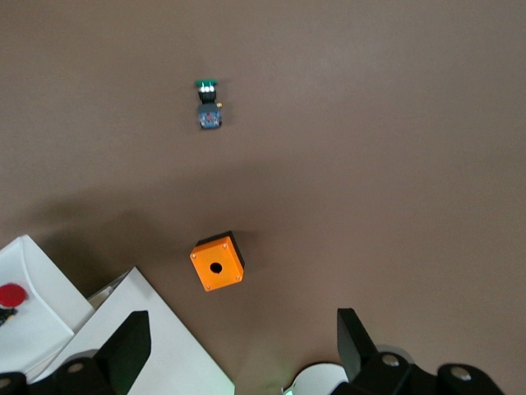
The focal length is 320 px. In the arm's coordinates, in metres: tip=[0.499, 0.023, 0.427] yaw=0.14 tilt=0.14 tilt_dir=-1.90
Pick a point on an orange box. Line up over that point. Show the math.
Orange box: at (216, 257)
Where the gripper would land: (271, 174)
Gap right in the picture ~ -0.097 m
Gap up in the picture ~ -0.140 m
Picture right, in the arm's axes = (cos(yaw), sin(yaw)) = (cos(0.14), sin(0.14)) = (0.990, 0.140)
Picture up, in the arm's axes = (-sin(yaw), cos(yaw)) = (-0.140, 0.990)
Move = gap right * picture right + gap up * picture up = -0.097 * (0.990, 0.140) + (-0.140) * (-0.140, 0.990) = (-0.076, -0.152) m
Target = tip + move = (0.499, 0.023) + (-0.076, -0.152) = (0.423, -0.129) m
Distance to move = sqrt((-0.076)**2 + (-0.152)**2) = 0.170 m
Lined up to begin with (within 0.02 m)? 0.170 >= 0.02, so no
